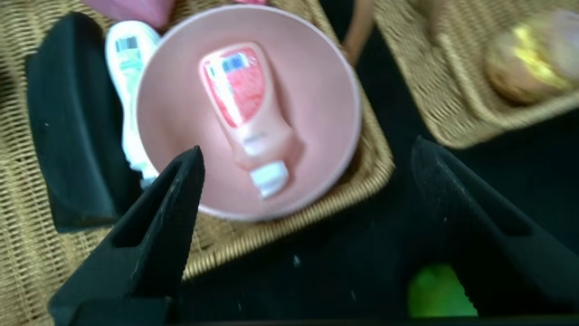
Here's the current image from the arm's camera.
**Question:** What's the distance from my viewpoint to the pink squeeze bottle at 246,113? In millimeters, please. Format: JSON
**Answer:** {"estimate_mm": 214}

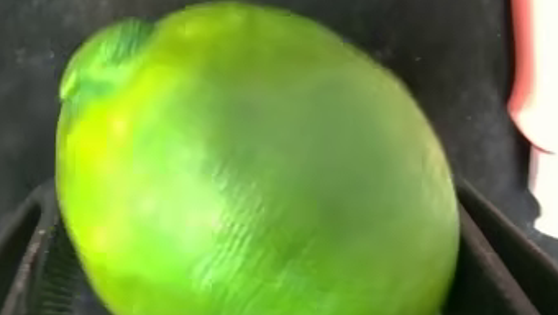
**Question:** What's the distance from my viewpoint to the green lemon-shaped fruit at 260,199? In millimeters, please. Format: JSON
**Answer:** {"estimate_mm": 69}

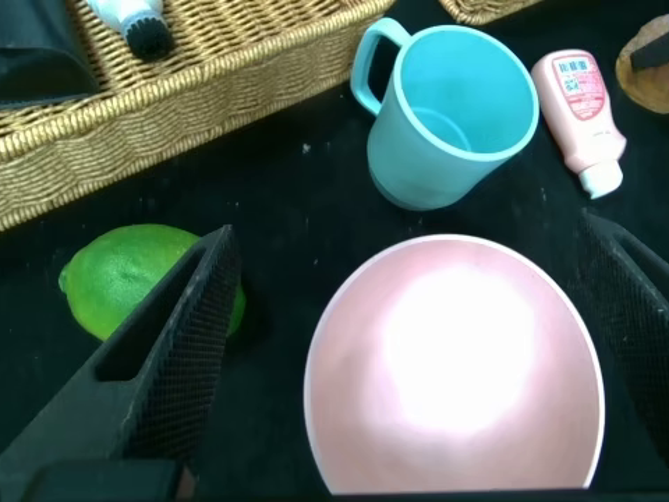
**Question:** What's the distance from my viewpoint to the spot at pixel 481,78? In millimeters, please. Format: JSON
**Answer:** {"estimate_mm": 256}

